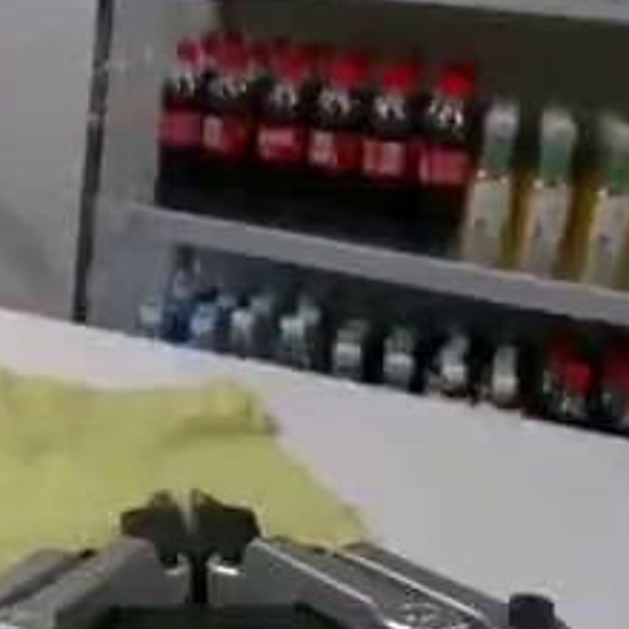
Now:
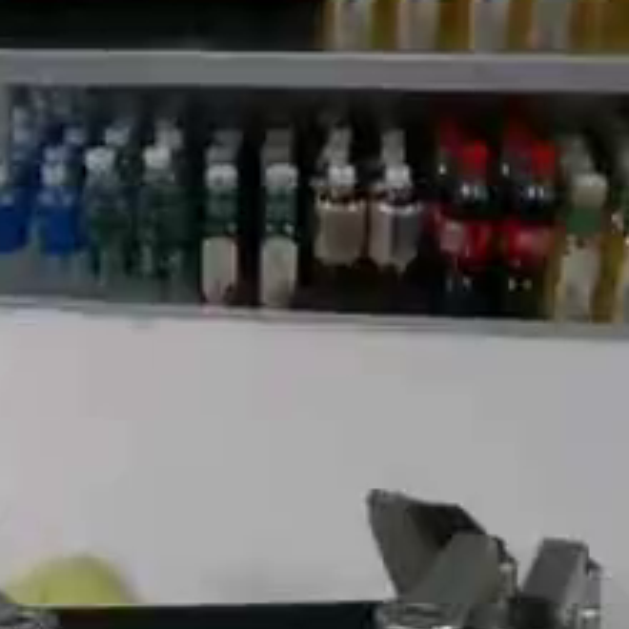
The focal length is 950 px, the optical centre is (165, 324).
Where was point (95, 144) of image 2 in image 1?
[242, 306]
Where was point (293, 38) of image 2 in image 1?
[427, 246]
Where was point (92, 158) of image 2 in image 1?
[238, 317]
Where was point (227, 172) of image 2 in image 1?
[352, 350]
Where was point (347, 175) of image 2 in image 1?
[458, 373]
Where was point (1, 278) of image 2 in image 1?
hidden
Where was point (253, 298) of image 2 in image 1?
hidden
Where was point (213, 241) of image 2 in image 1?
hidden
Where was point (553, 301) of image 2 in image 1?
out of view
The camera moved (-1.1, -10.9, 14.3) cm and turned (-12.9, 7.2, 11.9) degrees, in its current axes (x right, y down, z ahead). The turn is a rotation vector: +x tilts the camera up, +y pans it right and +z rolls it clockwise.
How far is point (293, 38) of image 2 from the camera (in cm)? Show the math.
Same point in image 1: (427, 246)
Lens distortion: small
Without the rotation = (427, 246) rotated by (12.9, -7.2, -11.9) degrees = (268, -13)
Parallax in y = -13 - 38 = -51 px
Pixels from centre = -13 - 324 = -337 px
Depth = (focal length × move down - pixels from centre × move ahead) / parallax = (950 × (-10.9) - (-337) × 14.3) / (-51) = (-10355 - (-4819.1)) / (-51) = -5535.9 / (-51) = 108.5 cm
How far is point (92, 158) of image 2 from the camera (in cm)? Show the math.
Same point in image 1: (238, 317)
Lens distortion: small
Without the rotation = (238, 317) rotated by (12.9, -7.2, -11.9) degrees = (93, 98)
Parallax in y = 98 - 158 = -60 px
Pixels from centre = 98 - 324 = -226 px
Depth = (focal length × move down - pixels from centre × move ahead) / parallax = (950 × (-10.9) - (-226) × 14.3) / (-60) = (-10355 - (-3231.8)) / (-60) = -7123.2 / (-60) = 118.7 cm
